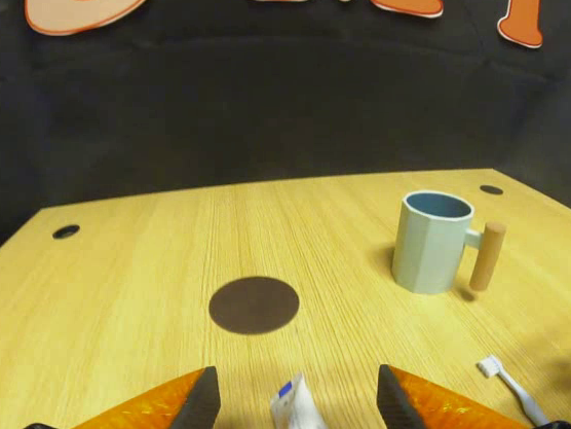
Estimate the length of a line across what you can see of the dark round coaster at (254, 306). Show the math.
True size ≈ 9.1 cm
Edge pixels: (208, 305), (299, 305)
Apparent size = 299 − 208 = 91 px
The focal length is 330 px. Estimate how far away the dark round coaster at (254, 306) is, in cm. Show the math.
Depth = focal length × true size / apparent size = 330 × 9.1 / 91 = 33.0 cm
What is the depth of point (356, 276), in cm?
34.7
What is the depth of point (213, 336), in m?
0.277
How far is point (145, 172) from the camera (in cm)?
61.7
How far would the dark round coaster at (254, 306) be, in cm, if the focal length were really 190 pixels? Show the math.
Depth = focal length × true size / apparent size = 190 × 9.1 / 91 = 19.0 cm
